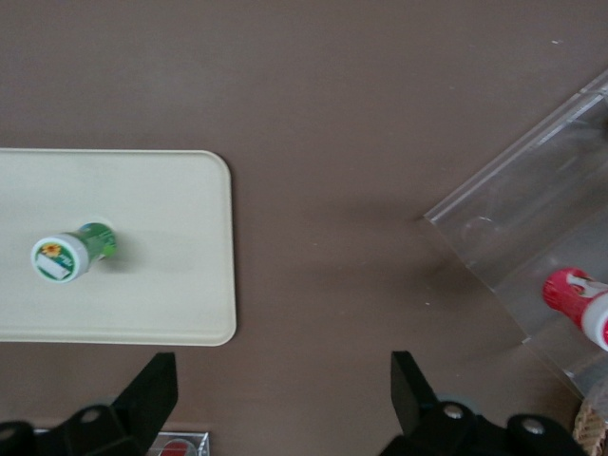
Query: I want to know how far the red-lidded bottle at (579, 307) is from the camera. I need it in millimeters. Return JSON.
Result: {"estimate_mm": 341}
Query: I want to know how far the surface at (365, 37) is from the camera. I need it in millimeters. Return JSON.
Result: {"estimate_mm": 422}
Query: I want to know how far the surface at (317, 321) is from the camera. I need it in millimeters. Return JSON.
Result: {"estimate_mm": 509}
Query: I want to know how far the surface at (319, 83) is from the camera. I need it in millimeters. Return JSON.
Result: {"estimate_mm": 434}
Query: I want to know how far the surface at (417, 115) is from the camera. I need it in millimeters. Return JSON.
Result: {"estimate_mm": 441}
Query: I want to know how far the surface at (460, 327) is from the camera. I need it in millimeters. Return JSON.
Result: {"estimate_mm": 508}
